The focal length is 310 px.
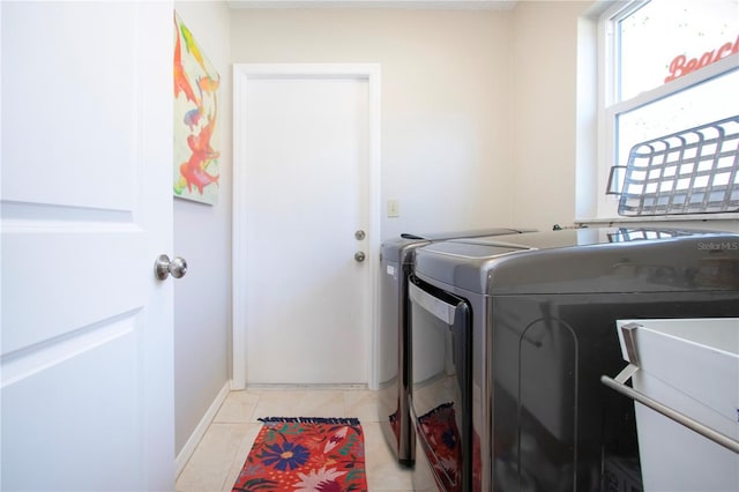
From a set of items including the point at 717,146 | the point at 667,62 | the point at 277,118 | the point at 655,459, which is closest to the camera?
the point at 655,459

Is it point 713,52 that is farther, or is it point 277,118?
point 277,118

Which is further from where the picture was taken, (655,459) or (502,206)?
(502,206)

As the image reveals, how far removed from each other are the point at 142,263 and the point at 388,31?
2.01m

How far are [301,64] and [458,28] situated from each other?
104 cm

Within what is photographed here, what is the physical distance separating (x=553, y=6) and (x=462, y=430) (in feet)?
6.85

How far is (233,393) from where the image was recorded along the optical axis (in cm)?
191

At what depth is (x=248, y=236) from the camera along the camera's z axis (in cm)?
199

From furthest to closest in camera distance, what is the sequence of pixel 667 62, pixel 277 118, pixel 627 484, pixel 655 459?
pixel 277 118 > pixel 667 62 > pixel 627 484 > pixel 655 459

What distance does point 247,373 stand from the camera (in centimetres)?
198

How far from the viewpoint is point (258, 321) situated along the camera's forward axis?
199cm

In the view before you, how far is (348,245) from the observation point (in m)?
2.01

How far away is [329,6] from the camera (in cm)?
194

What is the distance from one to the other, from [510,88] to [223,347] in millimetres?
2451

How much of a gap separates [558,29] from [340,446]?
2.37 m

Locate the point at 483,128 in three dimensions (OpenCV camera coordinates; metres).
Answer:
(0.75, -0.77, 2.02)

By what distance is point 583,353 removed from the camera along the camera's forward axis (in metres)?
0.64

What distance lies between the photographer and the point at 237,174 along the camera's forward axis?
1927mm

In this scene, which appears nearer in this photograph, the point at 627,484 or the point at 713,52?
the point at 627,484

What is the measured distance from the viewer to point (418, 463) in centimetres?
108

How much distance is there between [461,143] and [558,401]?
5.61 ft

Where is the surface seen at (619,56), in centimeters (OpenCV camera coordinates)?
(119, -91, 147)

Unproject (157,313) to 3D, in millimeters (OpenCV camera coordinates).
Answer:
(-521, 166, 757)
